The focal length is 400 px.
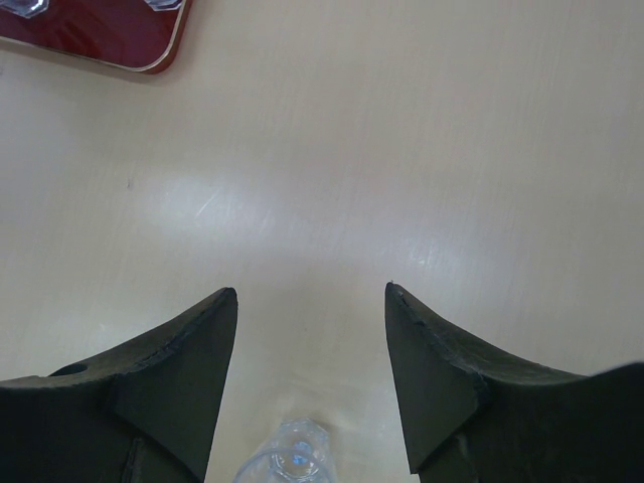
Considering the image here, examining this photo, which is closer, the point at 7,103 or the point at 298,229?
the point at 298,229

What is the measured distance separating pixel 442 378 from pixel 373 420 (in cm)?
23.3

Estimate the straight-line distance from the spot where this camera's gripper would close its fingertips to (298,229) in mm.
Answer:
155

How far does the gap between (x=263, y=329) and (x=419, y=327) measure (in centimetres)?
21.5

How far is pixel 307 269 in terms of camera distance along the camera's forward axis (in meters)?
0.298

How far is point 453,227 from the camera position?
29.2cm

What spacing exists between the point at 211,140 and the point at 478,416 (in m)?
0.294

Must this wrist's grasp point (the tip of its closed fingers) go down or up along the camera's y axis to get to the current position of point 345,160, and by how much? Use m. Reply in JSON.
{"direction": "up", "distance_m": 0.083}

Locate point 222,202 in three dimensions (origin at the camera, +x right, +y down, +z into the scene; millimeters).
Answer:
(-78, -32, 307)

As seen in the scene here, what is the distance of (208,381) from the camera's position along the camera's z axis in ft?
0.370

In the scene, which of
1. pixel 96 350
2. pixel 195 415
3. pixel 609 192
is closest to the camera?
pixel 195 415

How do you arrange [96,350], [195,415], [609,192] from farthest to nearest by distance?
[96,350], [609,192], [195,415]

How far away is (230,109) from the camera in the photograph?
31.1 centimetres

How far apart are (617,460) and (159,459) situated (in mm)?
78

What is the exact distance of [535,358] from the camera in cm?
28.0

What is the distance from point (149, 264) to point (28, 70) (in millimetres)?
195

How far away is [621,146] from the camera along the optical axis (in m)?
0.286

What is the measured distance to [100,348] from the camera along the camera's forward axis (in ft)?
1.008

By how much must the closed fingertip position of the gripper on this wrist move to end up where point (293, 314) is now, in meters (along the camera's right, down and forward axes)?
(-0.018, 0.033, 0.148)

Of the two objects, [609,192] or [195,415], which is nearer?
[195,415]

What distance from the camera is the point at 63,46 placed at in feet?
1.056

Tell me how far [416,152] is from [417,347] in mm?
225

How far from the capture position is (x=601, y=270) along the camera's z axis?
281mm

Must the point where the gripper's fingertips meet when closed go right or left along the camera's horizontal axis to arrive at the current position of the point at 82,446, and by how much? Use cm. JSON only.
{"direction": "left", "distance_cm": 3.0}

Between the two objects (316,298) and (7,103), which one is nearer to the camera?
(316,298)

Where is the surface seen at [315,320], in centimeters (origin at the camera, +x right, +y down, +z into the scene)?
(-0.6, 5.6, 29.5)

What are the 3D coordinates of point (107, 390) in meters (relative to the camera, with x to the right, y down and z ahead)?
(-0.034, 0.023, 0.061)
